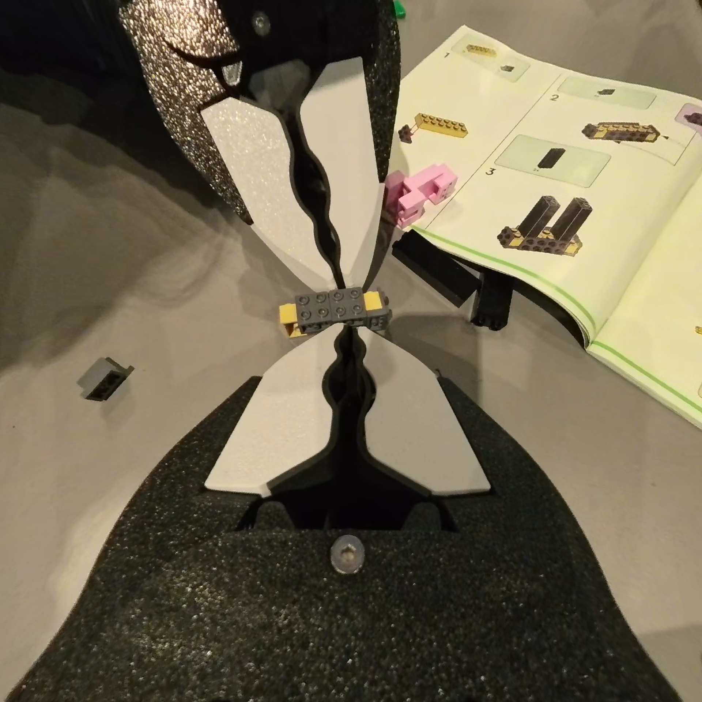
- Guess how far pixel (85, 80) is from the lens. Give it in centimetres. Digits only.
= 20.8
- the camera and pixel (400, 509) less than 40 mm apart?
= no
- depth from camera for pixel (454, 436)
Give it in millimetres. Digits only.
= 75
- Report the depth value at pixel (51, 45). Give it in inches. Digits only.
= 7.2
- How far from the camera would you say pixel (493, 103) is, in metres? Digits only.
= 0.200
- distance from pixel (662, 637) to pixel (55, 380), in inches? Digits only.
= 11.3
